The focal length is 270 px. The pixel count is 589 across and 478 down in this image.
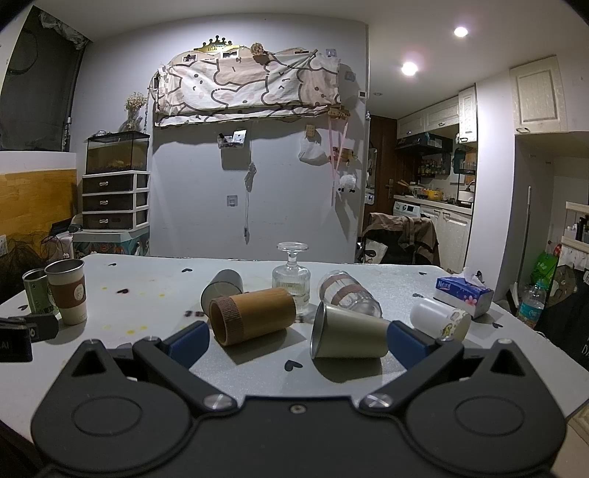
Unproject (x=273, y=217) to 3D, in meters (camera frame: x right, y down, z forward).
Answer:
(-0.135, -0.189, 1.332)

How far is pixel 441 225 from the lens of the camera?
2197 mm

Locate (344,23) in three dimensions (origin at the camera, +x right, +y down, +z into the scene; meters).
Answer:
(0.234, -1.264, 1.077)

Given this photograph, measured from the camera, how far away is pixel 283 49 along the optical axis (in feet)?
3.62

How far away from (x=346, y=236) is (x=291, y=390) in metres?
1.15

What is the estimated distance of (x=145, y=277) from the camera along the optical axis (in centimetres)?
58.9

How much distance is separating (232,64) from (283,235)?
92.8 centimetres

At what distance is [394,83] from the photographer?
191.6 cm

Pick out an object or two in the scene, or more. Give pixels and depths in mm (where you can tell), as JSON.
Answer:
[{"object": "brown ribbed-rim cylindrical cup", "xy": [254, 320], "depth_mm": 368}, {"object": "white heart-printed table", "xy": [258, 379], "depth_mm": 310}, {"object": "beige tapered metal cup", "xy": [348, 336], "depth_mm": 329}, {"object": "upside-down clear stemmed glass", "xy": [292, 276]}, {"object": "brown band", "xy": [348, 294]}]

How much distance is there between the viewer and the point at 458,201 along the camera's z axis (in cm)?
200.3

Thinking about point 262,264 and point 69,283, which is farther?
point 262,264

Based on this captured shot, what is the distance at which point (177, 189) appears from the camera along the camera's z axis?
1255mm

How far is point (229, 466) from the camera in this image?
0.04m

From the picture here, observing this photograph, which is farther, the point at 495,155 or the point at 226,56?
the point at 495,155

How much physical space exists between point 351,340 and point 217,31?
5.103 ft

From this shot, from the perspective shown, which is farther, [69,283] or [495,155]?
[495,155]

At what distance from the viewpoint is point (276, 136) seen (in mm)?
1227

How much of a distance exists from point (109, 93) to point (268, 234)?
124.9 centimetres
